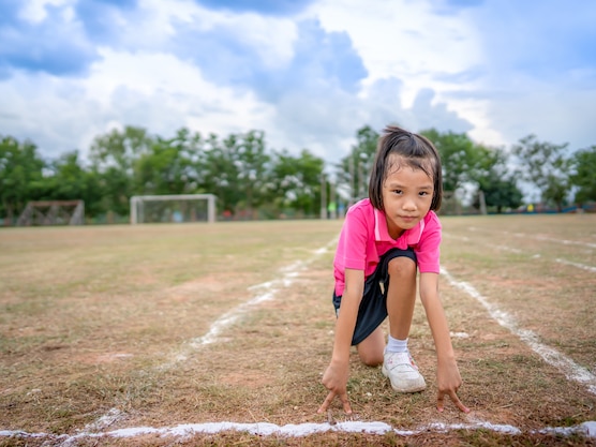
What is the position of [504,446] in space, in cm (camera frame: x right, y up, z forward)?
(67, -72, 151)

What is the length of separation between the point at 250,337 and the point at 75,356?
103 centimetres

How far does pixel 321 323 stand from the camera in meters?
3.32

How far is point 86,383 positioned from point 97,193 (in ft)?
164

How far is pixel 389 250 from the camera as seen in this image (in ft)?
7.52

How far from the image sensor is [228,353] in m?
2.65

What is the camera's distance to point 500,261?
6.46 m

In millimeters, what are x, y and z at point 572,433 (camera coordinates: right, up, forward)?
(924, -706, 1579)

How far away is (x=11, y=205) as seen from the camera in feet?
150

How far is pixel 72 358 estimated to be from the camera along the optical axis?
8.58 ft

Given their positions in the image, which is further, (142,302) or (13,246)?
(13,246)

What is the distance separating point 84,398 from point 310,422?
102 centimetres

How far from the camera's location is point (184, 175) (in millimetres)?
51863

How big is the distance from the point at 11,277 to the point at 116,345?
4266 millimetres

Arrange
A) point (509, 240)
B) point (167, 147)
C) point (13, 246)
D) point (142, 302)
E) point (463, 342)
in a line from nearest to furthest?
point (463, 342), point (142, 302), point (509, 240), point (13, 246), point (167, 147)

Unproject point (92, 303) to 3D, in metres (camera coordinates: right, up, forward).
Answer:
(-1.88, -0.74, 4.23)

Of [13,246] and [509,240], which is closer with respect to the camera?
[509,240]

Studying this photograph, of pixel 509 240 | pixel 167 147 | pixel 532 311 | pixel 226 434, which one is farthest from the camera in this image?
pixel 167 147

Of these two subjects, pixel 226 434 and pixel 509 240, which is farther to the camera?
pixel 509 240

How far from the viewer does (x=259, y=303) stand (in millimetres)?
4073

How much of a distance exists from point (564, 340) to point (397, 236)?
1269mm

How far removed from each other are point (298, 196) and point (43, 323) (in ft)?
173

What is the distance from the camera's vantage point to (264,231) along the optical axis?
788 inches
